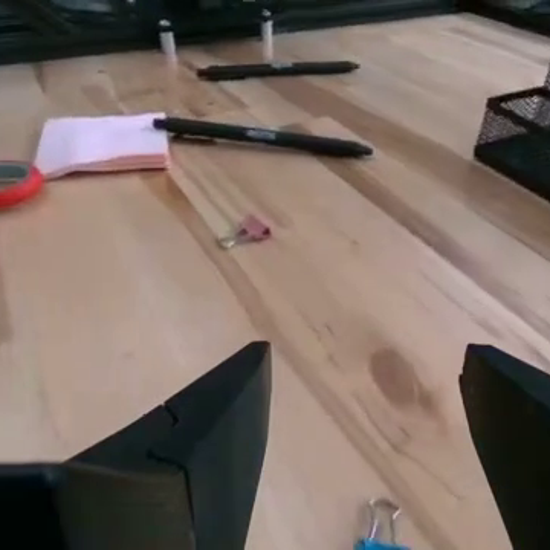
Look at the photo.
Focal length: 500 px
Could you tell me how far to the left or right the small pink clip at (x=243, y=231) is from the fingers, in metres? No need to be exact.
0.05 m left

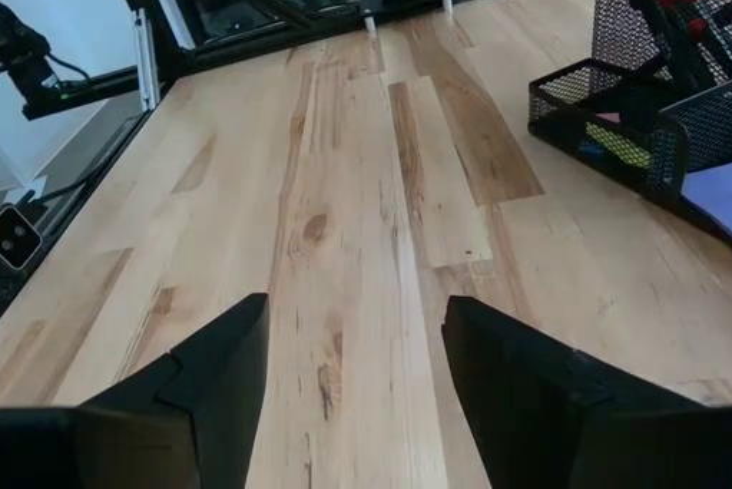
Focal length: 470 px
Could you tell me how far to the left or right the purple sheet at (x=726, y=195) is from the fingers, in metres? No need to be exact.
0.20 m right

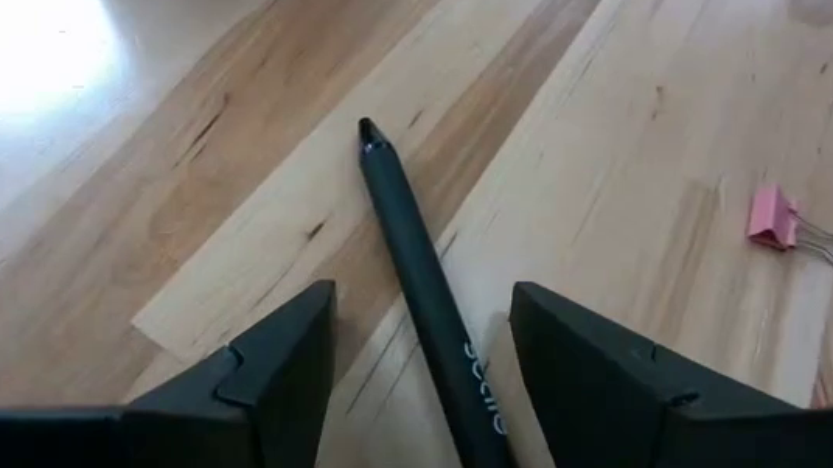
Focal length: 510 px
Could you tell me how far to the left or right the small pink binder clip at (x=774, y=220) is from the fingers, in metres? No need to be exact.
0.09 m right

